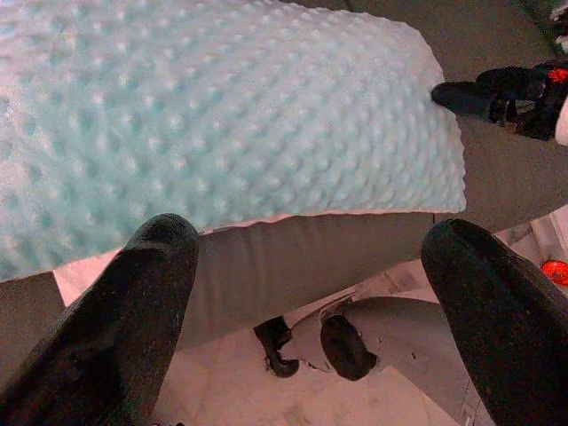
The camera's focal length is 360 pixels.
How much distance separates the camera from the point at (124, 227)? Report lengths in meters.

0.187 m.

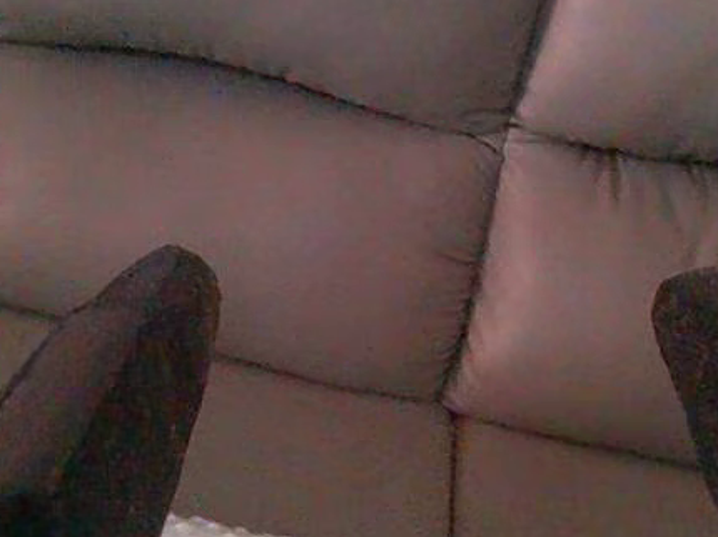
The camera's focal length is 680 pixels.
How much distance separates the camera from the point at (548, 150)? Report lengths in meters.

0.591 m.

